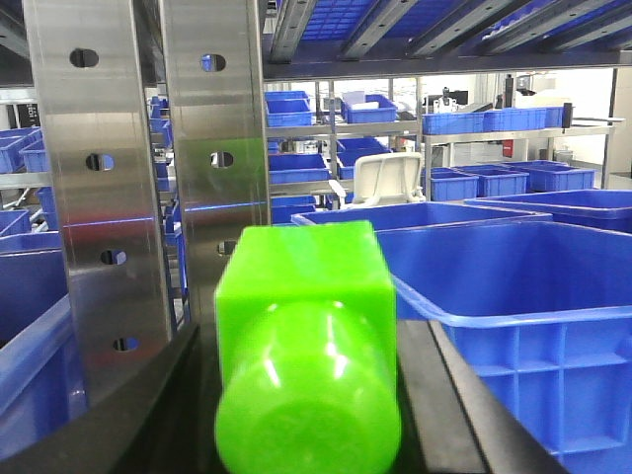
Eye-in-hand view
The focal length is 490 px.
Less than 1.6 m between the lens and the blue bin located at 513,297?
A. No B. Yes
B.
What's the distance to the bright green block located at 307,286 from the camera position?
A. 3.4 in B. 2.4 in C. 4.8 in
A.
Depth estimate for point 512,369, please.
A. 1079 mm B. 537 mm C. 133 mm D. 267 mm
D.
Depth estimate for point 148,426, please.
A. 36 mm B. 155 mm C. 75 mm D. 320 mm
C.
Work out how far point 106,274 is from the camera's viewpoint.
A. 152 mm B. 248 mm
B.
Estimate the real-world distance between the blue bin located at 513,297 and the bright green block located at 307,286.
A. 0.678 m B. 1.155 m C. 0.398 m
A.
